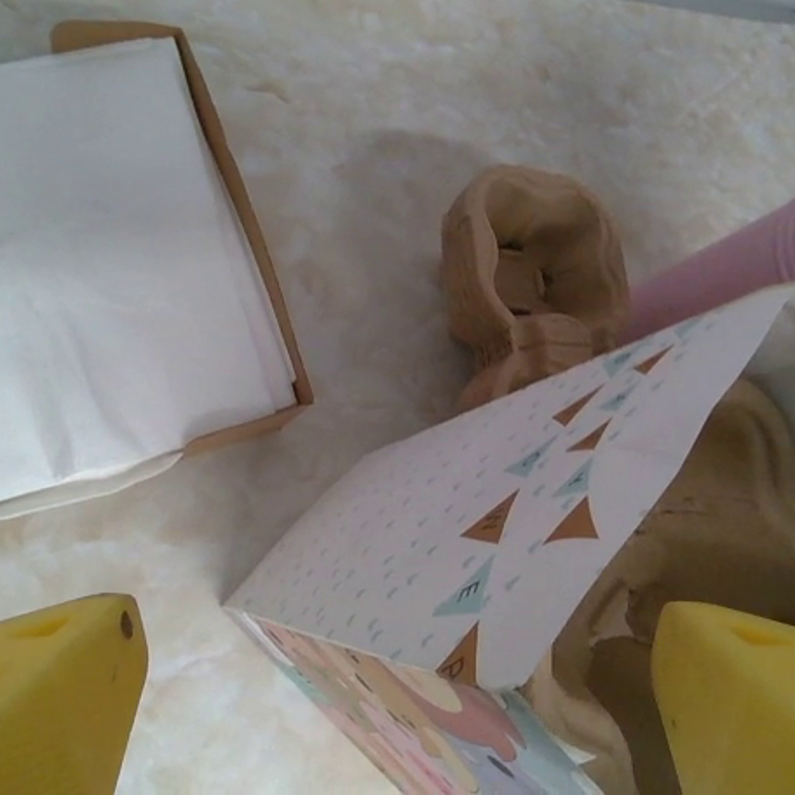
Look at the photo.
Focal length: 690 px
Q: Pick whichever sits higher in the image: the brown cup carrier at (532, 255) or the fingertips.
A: the brown cup carrier at (532, 255)
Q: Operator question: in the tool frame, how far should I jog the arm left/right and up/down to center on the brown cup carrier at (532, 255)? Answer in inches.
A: right 3.2 inches, down 1.8 inches
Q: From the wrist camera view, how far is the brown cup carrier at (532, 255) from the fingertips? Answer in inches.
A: 14.3 inches
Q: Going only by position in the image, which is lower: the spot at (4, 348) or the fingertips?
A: the fingertips
